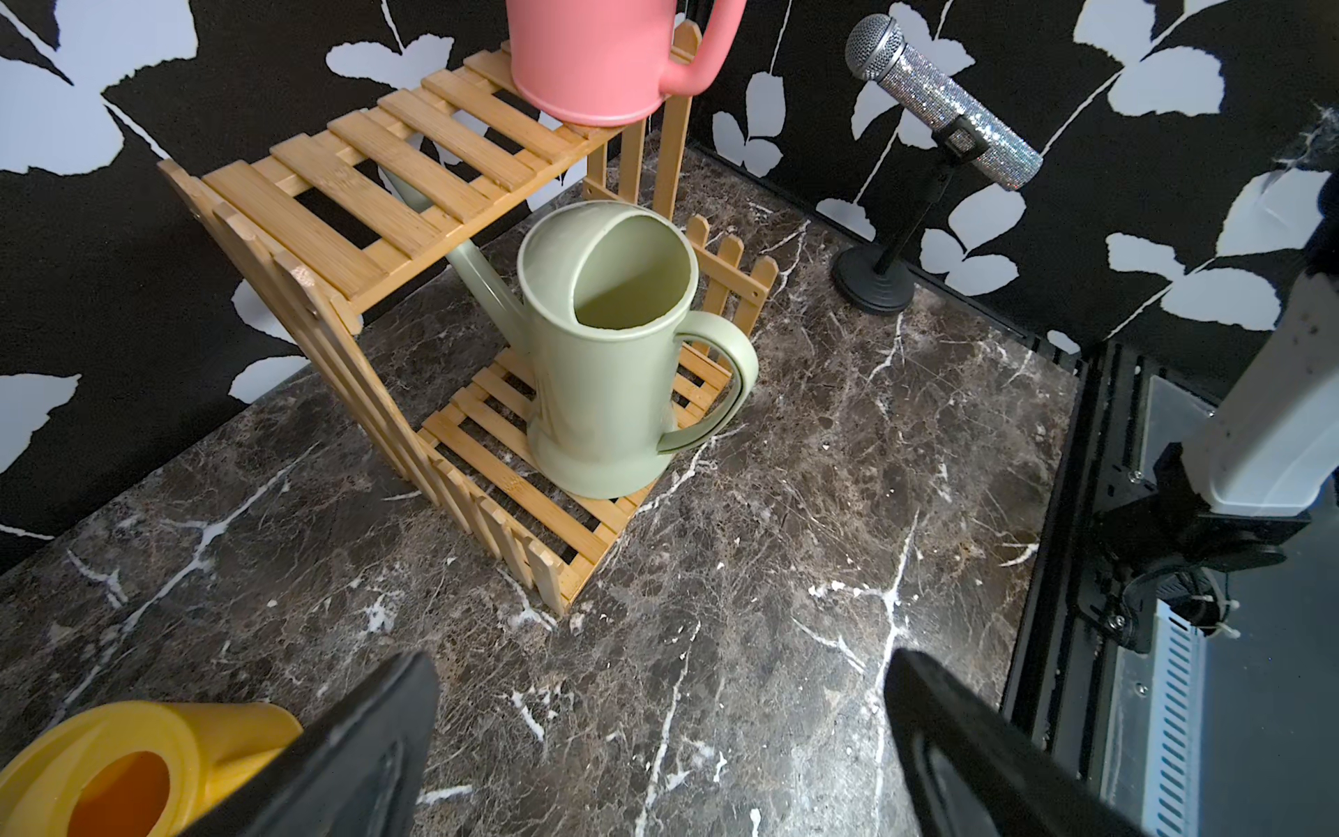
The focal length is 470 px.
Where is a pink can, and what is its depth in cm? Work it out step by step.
Position in the image: (597, 71)
Edges: (512, 62), (722, 62)
Apparent span = 722 − 512 = 210 px
Physical span ≈ 11.6 cm
Depth = focal length × physical span / apparent span = 470 × 11.6 / 210 = 26.0 cm
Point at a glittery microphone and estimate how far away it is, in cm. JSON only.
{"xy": [886, 59], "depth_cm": 45.2}
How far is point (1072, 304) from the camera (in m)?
0.659
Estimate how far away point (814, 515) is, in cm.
47.2
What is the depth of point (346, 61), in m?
0.382
